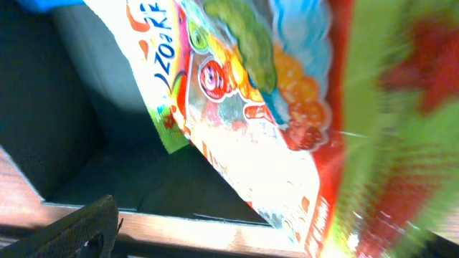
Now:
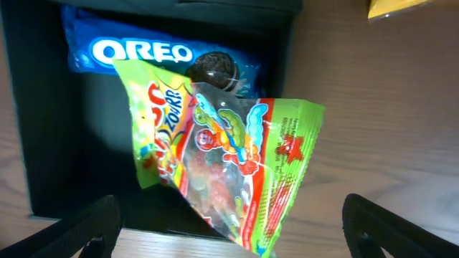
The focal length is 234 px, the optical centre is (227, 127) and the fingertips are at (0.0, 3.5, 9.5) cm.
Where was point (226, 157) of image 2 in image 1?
[250, 112]
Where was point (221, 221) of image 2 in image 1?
[266, 213]
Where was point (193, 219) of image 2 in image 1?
[234, 198]
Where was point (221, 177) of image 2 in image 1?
[251, 148]
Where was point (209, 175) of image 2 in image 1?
[231, 143]
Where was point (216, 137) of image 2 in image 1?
[227, 71]
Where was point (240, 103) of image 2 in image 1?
out of view
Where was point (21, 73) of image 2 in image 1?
out of view
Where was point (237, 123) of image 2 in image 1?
[247, 24]
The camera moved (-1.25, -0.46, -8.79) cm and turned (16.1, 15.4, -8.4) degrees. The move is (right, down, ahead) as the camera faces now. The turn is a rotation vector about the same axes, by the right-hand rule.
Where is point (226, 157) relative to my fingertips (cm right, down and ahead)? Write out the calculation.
Same point in image 1: (250, 112)
Lens distortion: small
Corrected for the turn = (250, 112) rotated by (-16.1, -15.4, 8.4) degrees = (183, 178)
Disparity in x = 183 - 226 = -43 px
Pixels from centre = 183 - 227 = -44 px
Depth = (focal length * move right - pixels from centre * move ahead) / disparity = (234 * (-1.25) - (-44) * (-8.79)) / (-43) = (-292.5 - 386.76) / (-43) = -679.26 / (-43) = 15.8 cm
Right of the camera = (x - centre x) * depth / focal length = (226 - 227) * 15.8 / 234 = -0.1 cm
Down from the camera = (y - centre y) * depth / focal length = (157 - 127) * 15.8 / 234 = 2.0 cm
Offset = (right, down, depth) - fingertips = (-0.1, 2.0, 15.8) - (0.0, 3.5, 9.5) = (-0.1, -1.5, 6.3) cm
Is that point where the fingertips would close? no
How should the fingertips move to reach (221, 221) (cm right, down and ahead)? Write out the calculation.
Same point in image 1: (266, 213)
Lens distortion: small
Corrected for the turn = (266, 213) rotated by (-16.1, -15.4, 8.4) degrees = (183, 300)
Disparity in y = 300 - 221 = 79 px
Pixels from centre = 300 - 127 = 173 px
Depth = (focal length * move down - pixels from centre * move ahead) / disparity = (234 * (-0.46) - 173 * (-8.79)) / 79 = (-107.64 - (-1520.67)) / 79 = 1413.03 / 79 = 17.9 cm
Right of the camera = (x - centre x) * depth / focal length = (221 - 227) * 17.9 / 234 = -0.5 cm
Down from the camera = (y - centre y) * depth / focal length = (221 - 127) * 17.9 / 234 = 7.2 cm
Offset = (right, down, depth) - fingertips = (-0.5, 7.2, 17.9) - (0.0, 3.5, 9.5) = (-0.5, 3.7, 8.4) cm
Is that point where the fingertips would close? no
